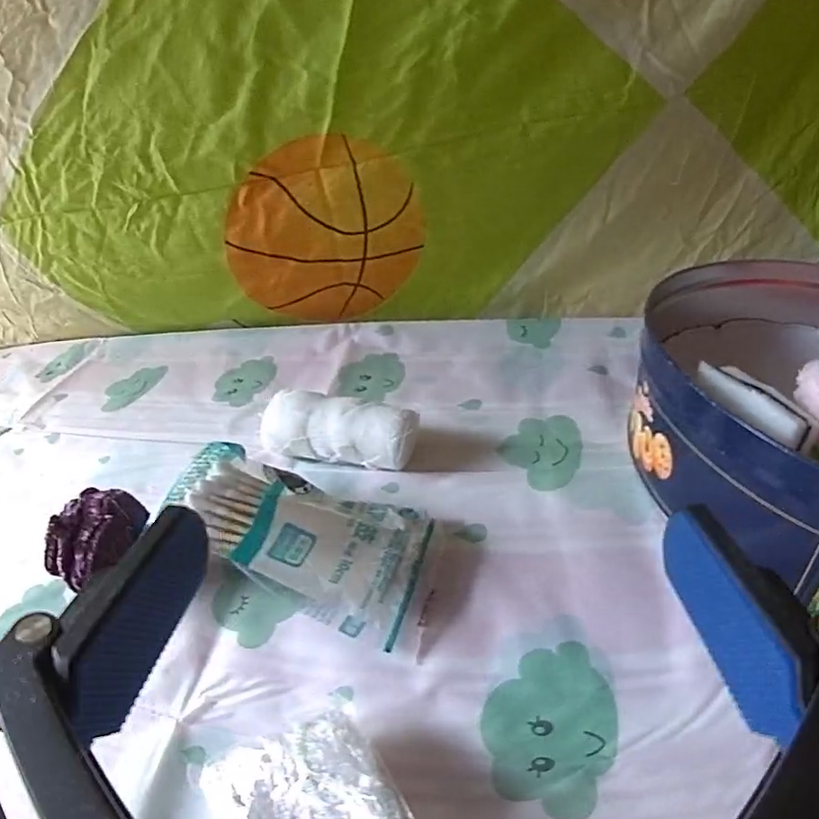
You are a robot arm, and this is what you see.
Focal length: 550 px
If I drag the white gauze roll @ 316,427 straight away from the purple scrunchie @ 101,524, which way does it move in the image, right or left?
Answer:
Right.
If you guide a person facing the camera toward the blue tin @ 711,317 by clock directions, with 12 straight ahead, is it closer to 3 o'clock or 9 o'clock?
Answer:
9 o'clock.
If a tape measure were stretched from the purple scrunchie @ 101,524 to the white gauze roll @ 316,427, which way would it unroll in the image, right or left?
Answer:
Right.
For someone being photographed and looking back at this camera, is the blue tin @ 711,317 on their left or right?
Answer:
Left.
